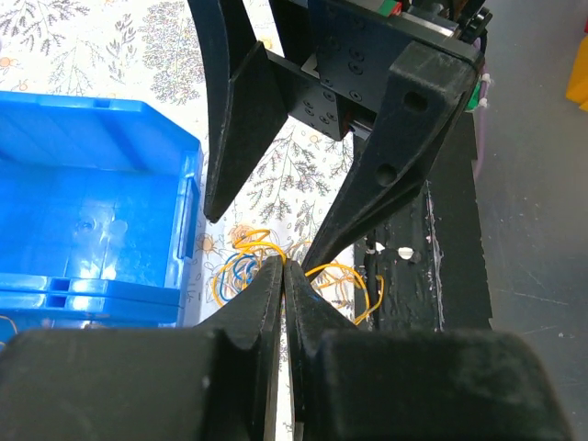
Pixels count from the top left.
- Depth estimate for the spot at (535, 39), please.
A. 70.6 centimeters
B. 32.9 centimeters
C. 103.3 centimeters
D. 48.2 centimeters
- D
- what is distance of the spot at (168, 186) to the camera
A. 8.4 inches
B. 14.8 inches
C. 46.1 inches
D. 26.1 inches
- B
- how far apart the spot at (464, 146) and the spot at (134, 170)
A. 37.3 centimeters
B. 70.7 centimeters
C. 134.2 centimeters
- A
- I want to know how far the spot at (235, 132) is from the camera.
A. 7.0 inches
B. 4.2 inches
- A
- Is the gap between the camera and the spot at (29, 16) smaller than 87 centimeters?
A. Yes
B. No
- A
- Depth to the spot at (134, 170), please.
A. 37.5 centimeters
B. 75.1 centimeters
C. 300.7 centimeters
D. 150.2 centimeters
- A
